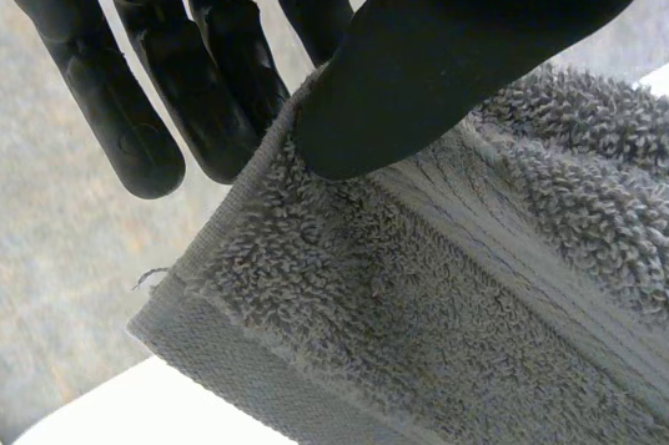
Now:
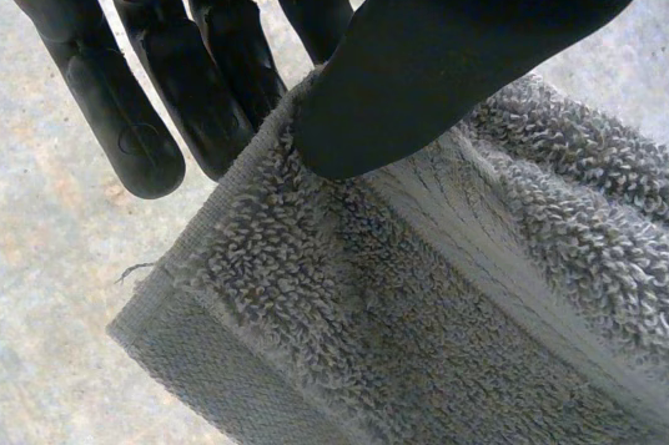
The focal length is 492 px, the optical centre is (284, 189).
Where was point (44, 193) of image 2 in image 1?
out of view
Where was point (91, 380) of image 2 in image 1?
[53, 224]
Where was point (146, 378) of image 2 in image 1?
[111, 224]
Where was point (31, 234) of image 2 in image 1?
out of view
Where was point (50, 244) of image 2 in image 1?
[2, 80]
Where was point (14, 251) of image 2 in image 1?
out of view
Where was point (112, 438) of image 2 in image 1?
[77, 281]
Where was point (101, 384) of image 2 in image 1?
[64, 228]
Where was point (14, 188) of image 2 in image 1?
out of view
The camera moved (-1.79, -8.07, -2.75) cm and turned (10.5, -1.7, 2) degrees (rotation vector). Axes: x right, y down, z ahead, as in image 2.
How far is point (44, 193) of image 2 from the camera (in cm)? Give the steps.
Match in image 1: out of view, so can't triangulate
Estimated depth ≈ 62.6 cm
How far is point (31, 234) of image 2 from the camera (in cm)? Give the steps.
Match in image 1: out of view, so can't triangulate
Estimated depth ≈ 61.9 cm
